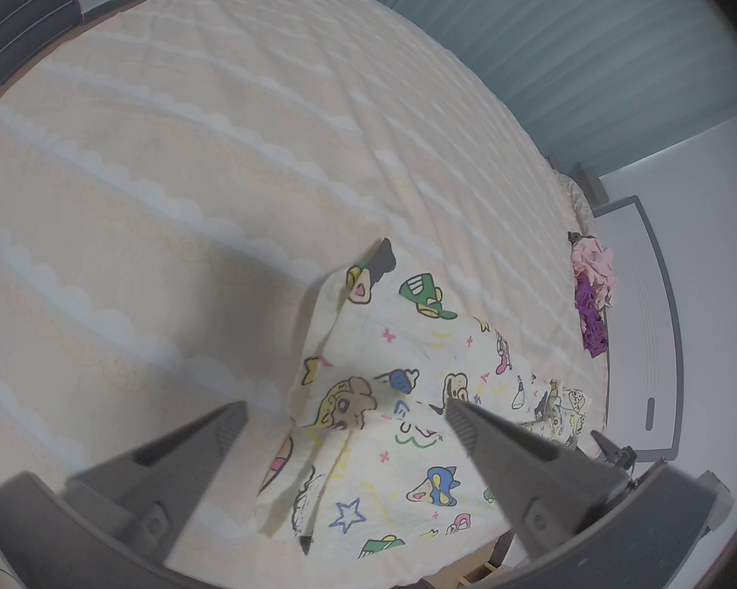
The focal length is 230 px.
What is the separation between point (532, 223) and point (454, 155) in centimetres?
27.3

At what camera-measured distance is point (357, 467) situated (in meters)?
0.128

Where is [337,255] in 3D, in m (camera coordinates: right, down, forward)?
(-0.021, -0.027, 0.158)

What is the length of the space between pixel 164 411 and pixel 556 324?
58.1 cm

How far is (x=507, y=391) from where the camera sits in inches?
7.98

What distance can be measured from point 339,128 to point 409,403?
232 mm

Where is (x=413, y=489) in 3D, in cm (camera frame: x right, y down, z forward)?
(3.5, 14.1, 13.7)

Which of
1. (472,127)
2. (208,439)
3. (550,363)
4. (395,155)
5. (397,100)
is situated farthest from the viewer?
(472,127)

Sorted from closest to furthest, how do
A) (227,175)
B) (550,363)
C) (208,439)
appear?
(208,439)
(227,175)
(550,363)

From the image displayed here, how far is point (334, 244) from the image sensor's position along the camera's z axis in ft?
0.517

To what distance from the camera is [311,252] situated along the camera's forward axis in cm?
14.7

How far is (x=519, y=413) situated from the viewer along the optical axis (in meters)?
0.217

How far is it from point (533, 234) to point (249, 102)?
53.0 centimetres

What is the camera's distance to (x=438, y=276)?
210 mm

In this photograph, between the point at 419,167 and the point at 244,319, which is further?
the point at 419,167

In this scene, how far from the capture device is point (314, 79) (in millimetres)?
186

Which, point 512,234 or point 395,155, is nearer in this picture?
point 395,155

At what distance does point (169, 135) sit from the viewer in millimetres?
104

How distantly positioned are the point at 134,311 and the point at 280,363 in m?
0.086

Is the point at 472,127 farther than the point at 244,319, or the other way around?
the point at 472,127

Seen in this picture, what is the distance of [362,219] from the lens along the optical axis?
6.91 inches

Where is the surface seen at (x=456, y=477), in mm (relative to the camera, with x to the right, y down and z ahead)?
(76, 151, 157)

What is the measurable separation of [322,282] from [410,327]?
0.063 meters
